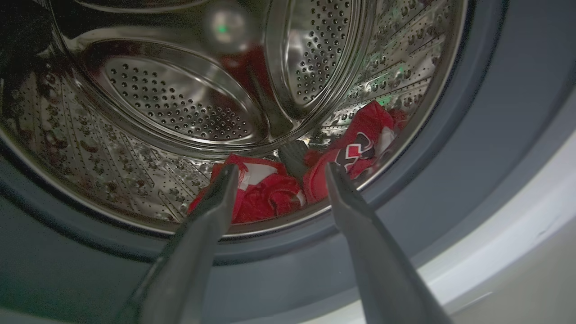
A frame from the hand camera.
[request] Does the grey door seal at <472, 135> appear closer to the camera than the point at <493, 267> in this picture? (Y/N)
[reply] Y
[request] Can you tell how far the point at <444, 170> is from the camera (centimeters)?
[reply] around 18.7 cm
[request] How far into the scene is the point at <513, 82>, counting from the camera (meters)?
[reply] around 0.137 m
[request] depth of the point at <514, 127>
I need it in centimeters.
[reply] around 14.0 cm
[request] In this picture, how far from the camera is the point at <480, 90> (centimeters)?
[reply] around 16.2 cm
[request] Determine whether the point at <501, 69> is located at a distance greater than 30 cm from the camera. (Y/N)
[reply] N
